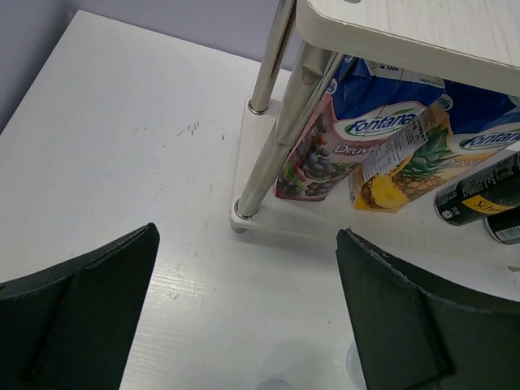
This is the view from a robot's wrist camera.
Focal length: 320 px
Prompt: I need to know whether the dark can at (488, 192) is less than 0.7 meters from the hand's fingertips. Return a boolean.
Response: true

